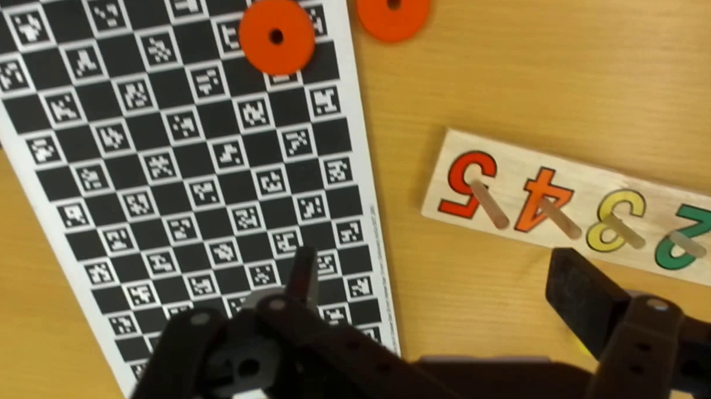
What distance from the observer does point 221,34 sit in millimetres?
223

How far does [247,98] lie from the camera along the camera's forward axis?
235 mm

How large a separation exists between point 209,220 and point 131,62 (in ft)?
0.314

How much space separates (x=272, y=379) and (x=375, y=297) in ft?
0.570

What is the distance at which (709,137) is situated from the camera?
24.6 centimetres

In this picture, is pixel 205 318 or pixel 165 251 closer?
pixel 205 318

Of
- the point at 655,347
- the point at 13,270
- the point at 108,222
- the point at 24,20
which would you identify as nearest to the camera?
the point at 655,347

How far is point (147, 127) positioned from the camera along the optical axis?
23.9 cm

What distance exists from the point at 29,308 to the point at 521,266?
1.128ft

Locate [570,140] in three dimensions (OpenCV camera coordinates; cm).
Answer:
(12.4, -3.4, 24.9)

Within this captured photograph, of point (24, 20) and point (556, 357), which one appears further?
point (556, 357)

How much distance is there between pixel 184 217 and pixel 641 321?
0.232 meters

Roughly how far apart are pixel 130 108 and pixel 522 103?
216mm

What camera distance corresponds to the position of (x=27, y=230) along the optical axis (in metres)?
0.282

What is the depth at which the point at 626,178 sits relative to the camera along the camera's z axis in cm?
24.7

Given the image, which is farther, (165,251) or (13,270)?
(13,270)

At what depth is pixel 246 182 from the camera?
0.828ft

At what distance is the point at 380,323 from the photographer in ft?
0.959

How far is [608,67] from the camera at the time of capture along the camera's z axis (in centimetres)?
23.3

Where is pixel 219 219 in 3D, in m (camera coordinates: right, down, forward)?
(-0.082, 0.012, 0.260)

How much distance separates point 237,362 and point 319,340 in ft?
0.103

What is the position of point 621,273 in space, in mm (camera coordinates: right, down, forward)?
(173, 48, 281)

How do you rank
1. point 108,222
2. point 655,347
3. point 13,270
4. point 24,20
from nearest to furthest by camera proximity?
point 655,347 → point 24,20 → point 108,222 → point 13,270
